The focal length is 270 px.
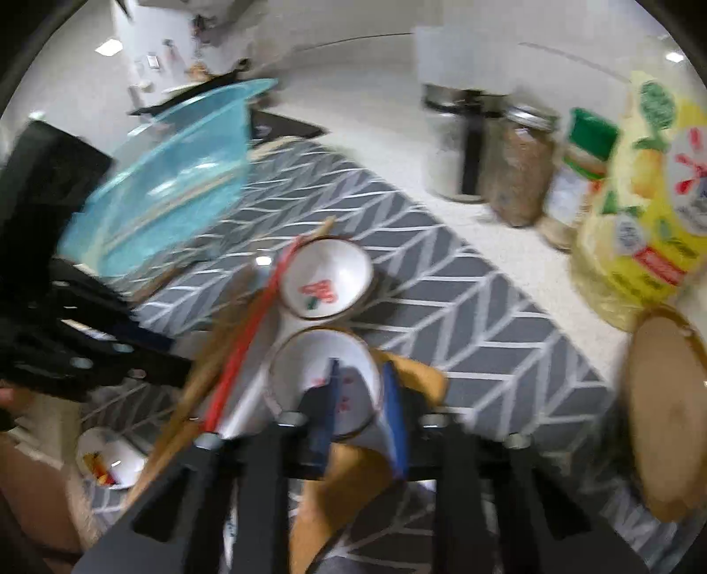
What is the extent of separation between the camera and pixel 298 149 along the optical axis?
0.982 ft

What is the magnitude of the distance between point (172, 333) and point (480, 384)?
199 mm

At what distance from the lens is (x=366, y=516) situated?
92 millimetres

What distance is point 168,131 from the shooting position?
275 mm

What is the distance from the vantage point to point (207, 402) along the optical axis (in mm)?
120

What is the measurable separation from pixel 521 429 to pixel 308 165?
307mm

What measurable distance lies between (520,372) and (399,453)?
89mm

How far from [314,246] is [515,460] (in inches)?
5.44

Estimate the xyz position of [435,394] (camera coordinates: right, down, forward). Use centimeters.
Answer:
(3.6, 4.6, 12.3)

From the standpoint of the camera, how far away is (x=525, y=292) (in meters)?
0.157

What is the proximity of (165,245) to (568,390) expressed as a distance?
0.353 m

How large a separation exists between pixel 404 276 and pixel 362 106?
1.207ft

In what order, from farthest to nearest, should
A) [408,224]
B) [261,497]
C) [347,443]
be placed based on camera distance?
[408,224], [347,443], [261,497]

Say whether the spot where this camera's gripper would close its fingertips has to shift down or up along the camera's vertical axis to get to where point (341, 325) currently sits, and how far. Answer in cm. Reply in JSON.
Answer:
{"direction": "up", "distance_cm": 2.2}

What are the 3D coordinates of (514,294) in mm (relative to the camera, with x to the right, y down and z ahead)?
(96, -4, 151)

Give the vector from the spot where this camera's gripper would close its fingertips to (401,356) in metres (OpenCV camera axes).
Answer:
(0.020, -0.007, 0.010)

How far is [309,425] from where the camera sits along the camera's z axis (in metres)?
0.082

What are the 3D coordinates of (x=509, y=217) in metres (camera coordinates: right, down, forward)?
(0.125, -0.069, 0.195)

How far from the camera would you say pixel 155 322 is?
16.6 centimetres

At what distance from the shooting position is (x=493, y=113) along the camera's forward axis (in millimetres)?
143

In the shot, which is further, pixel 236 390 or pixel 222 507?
pixel 236 390

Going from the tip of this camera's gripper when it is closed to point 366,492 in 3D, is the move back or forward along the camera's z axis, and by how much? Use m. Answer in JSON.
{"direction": "back", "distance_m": 0.034}

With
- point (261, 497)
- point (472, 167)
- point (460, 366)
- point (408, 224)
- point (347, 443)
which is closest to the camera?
point (261, 497)

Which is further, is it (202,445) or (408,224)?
(408,224)

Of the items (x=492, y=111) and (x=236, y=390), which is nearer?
(x=236, y=390)

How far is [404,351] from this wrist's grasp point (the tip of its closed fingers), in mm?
27

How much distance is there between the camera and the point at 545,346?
12.9 cm
